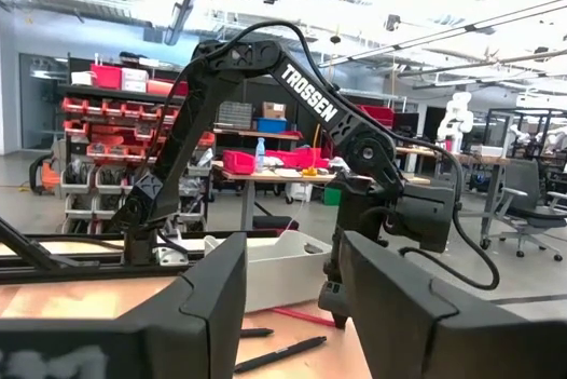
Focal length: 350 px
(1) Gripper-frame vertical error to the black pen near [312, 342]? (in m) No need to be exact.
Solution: 0.30 metres down.
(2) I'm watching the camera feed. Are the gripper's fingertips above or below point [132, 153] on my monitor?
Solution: Below.
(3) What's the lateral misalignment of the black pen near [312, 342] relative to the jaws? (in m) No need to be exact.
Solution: 0.06 metres right.
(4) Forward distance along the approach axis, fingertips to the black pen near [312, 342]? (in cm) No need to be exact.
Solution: Approx. 26 centimetres.
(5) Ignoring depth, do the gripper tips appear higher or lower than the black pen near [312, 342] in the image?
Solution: Higher.
